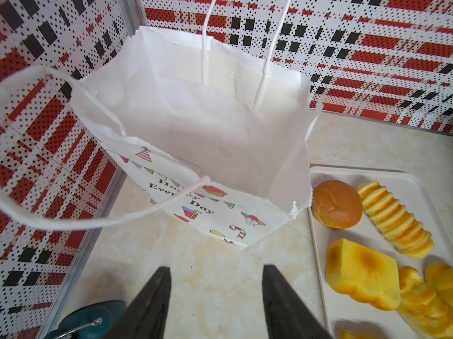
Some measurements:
The bag at 213,104 lies ahead of the gripper tips, along the gripper axis, by twenty-two centimetres.
The sideways and vertical offset from the gripper's axis to the bag at 213,104 is zero centimetres to the left and four centimetres up.
To face the tray at 349,314 head-on, the hand should translate twenty-three centimetres to the right and twenty-six centimetres down.
To be level with the tray at 349,314, the gripper must still advance twelve centimetres.
